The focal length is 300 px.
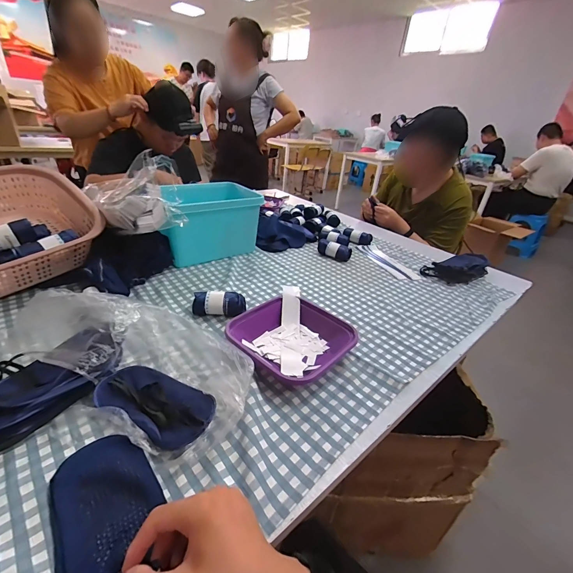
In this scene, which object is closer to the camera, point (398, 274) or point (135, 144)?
point (398, 274)

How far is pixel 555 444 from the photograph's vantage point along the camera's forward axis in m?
1.430

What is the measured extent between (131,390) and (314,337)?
0.990ft

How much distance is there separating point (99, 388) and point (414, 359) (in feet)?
1.630

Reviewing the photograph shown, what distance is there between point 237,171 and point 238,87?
19.63 inches

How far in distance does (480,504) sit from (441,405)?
0.660 metres

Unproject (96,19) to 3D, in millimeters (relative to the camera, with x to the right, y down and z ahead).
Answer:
(-732, -1029, 1158)

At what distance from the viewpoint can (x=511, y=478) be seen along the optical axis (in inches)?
58.63

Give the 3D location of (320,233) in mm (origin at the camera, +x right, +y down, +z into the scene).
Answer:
(114, -177, 1008)

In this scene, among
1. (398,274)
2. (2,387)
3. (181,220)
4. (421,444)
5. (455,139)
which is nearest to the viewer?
(2,387)

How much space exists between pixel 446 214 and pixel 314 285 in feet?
2.481

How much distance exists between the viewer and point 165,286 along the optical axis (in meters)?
0.667

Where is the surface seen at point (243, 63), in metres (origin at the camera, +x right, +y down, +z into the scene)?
(-0.247, -1.277, 1.724)

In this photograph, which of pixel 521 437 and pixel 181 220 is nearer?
pixel 181 220

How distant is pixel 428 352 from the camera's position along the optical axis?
21.85 inches

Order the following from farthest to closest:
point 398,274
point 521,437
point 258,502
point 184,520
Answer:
point 521,437, point 398,274, point 258,502, point 184,520

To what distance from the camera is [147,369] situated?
0.442 meters

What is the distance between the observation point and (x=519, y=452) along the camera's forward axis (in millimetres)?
1501

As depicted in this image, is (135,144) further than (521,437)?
No

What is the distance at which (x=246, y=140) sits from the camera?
6.420ft

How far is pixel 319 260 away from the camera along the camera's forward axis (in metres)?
0.872

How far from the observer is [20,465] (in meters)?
0.325

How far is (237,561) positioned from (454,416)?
74.6 centimetres
